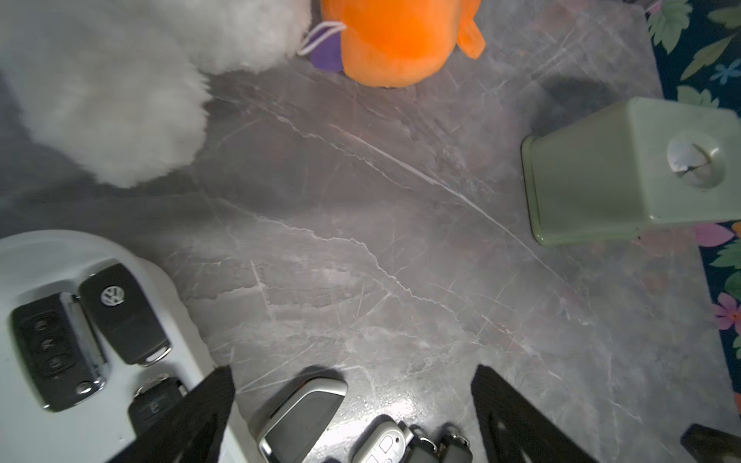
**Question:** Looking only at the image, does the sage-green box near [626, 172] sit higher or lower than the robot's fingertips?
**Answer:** Higher.

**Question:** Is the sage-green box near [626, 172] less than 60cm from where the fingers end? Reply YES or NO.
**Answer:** YES.

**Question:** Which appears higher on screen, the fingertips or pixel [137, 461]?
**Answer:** The fingertips.

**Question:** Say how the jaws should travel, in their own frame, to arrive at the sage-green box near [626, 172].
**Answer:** 24.5cm right / 2.7cm up / 17.1cm forward.

